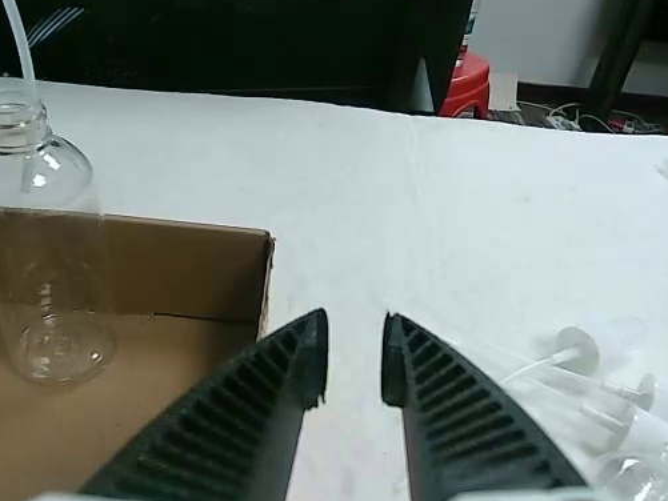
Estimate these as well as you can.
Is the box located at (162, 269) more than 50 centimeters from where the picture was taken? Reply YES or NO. NO.
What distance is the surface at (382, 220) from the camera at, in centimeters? 39.0 centimeters.
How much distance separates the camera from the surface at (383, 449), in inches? 10.5 inches.
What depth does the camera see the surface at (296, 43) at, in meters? 0.562 meters.
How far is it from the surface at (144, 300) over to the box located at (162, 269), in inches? 1.1 inches.
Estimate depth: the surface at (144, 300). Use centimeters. 30.9 centimeters.
